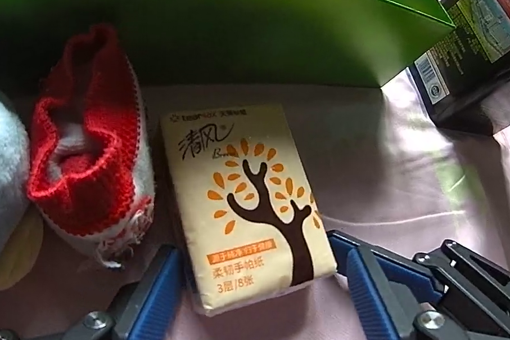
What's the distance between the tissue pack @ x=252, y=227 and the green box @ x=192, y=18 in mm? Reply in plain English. The distance separating the tissue pack @ x=252, y=227 and the green box @ x=192, y=18 is roughly 77 mm.
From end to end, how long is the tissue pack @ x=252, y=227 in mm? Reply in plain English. The span of the tissue pack @ x=252, y=227 along its longest direction is 70 mm.
